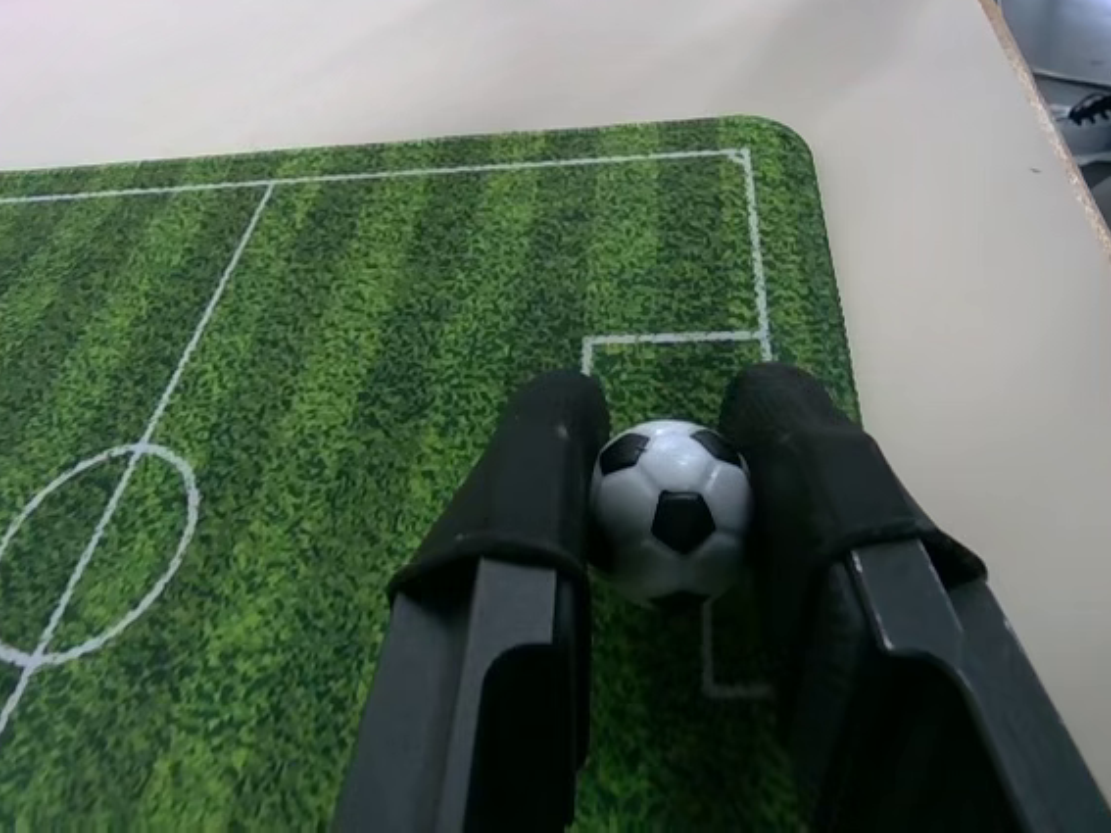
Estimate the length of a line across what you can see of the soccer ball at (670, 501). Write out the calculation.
Real span ≈ 2.0 cm
Edge pixels: (670, 422), (670, 608)
Span in pixels = 608 − 422 = 186 px
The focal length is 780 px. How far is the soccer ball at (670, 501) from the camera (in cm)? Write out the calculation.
Distance from the camera = focal length × real span ÷ span in pixels = 780 × 2.0 ÷ 186 = 8.4 cm
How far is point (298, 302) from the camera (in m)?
0.15
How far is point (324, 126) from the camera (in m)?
0.20
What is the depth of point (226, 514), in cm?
11.8
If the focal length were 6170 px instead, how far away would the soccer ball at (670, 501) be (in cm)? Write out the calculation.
Distance from the camera = focal length × real span ÷ span in pixels = 6170 × 2.0 ÷ 186 = 66.3 cm
